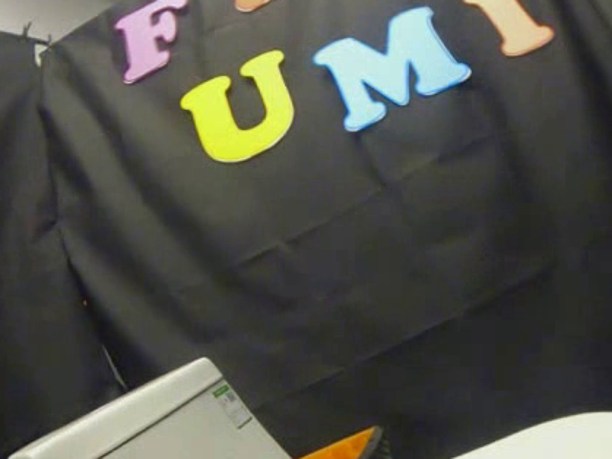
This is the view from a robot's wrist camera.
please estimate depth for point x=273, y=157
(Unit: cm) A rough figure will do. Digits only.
121
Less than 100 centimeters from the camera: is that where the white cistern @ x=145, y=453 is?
Yes
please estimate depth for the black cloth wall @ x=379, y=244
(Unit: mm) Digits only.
1103
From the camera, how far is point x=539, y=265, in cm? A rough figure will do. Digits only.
100
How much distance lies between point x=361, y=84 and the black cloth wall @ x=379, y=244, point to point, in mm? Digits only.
475
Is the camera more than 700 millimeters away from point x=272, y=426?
Yes
